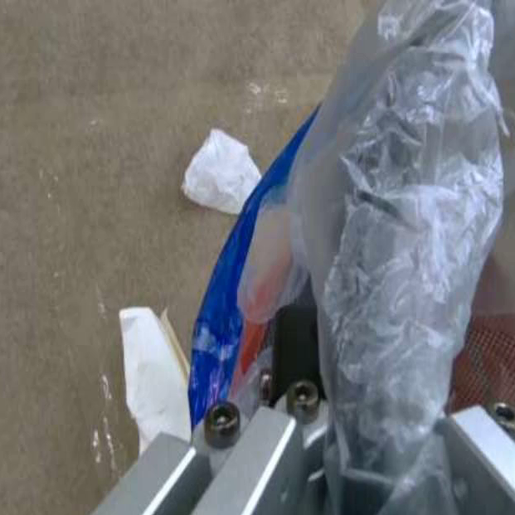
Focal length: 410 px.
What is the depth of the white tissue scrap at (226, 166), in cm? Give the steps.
Real size ≈ 8.9 cm
Edge pixels: (204, 205), (241, 143)
Apparent size = sqrt((241 - 204)^2 + (205 - 143)^2) = 72 px
Distance = focal length * real size / apparent size = 410 * 8.9 / 72 = 50.7 cm
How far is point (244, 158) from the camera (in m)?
0.55
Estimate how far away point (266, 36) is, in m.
0.66
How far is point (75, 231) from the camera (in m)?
0.45
